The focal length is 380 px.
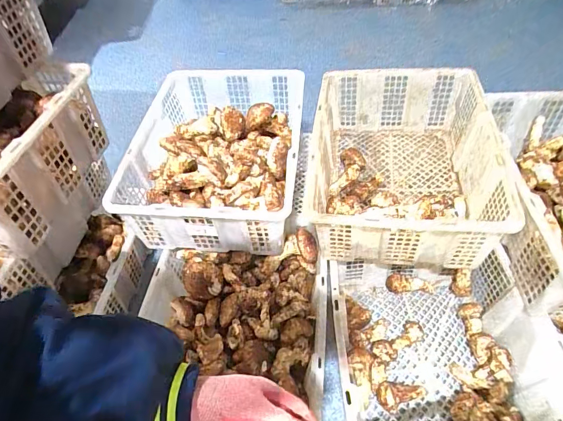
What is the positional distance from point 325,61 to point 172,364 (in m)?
1.71

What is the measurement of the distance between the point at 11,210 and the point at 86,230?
0.34 meters

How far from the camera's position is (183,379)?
1.052 feet

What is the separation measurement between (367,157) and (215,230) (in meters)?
0.44

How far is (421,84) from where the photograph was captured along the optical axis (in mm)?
909

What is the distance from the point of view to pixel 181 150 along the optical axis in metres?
0.81

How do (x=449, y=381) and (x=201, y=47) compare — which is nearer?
(x=449, y=381)

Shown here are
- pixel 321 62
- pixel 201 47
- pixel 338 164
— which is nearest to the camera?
pixel 338 164

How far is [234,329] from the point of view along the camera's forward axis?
2.471 feet

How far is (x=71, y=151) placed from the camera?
668mm

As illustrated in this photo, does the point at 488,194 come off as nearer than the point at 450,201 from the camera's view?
Yes

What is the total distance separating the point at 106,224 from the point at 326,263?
20.57 inches

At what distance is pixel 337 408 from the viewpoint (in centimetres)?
73.9

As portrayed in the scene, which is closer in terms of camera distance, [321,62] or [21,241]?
[21,241]

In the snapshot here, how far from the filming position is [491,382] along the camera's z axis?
0.72 meters

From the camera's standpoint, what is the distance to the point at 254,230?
0.72m

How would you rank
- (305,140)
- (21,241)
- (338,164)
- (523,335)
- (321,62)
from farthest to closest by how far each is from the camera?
(321,62), (305,140), (338,164), (523,335), (21,241)

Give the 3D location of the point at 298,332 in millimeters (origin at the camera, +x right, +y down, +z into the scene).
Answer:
(32, 235, 726)

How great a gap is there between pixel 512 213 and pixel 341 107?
19.85 inches

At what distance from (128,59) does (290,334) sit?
4.750 ft

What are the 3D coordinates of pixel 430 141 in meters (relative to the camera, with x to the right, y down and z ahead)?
(0.376, -0.174, 0.958)

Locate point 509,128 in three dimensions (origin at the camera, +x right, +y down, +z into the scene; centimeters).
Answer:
(52.5, -18.9, 87.1)

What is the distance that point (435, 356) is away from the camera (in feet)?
2.54
